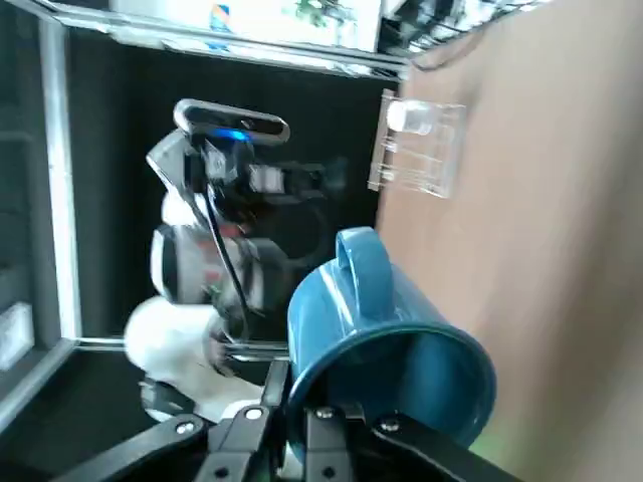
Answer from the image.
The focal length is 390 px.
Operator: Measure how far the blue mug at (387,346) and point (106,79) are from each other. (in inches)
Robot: ~56.2 inches
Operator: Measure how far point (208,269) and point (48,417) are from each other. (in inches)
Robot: ~42.6 inches
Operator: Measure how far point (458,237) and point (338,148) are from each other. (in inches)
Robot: ~26.1 inches
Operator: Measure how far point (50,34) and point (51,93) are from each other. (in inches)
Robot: ~6.7 inches
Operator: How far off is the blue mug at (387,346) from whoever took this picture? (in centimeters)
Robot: ~19.1 centimeters
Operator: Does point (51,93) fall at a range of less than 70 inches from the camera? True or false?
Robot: True
